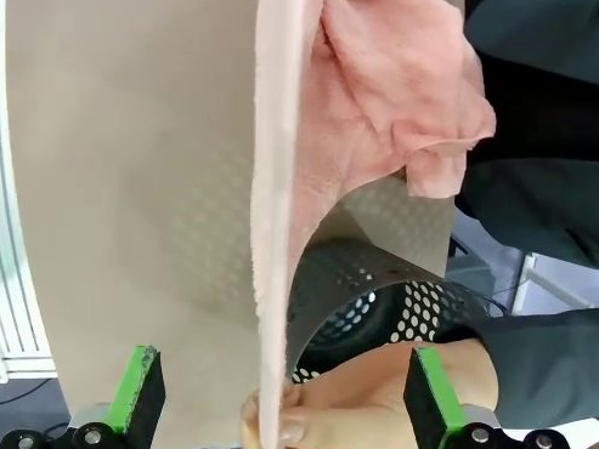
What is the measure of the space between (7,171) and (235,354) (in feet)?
1.469

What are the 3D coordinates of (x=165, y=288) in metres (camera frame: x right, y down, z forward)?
(-0.172, 0.082, 0.547)

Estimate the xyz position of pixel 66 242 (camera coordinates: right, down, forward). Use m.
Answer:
(-0.287, 0.021, 0.491)

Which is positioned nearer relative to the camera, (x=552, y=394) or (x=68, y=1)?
(x=552, y=394)

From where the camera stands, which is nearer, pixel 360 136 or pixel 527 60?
pixel 527 60

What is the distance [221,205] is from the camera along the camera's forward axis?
536mm

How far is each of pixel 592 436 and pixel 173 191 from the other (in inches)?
59.21

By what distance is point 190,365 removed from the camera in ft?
1.936

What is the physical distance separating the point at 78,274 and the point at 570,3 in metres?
0.704

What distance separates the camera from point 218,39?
1.557 ft

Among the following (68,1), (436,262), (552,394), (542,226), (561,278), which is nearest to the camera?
(552,394)

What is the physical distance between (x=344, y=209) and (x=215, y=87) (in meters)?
0.229

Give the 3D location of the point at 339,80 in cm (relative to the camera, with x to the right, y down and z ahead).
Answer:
(5.0, -17.6, 51.9)

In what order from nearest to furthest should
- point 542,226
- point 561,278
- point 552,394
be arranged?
point 552,394 → point 542,226 → point 561,278

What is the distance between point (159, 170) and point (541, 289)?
79.87 inches

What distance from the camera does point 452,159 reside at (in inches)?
20.53

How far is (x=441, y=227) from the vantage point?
63.9 centimetres

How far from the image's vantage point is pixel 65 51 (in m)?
0.427

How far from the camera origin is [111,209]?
0.497 m

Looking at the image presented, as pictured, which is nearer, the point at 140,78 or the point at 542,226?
the point at 140,78

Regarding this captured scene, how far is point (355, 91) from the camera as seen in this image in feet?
1.686

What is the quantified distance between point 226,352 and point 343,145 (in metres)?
0.327

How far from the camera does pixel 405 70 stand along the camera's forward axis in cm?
48.9
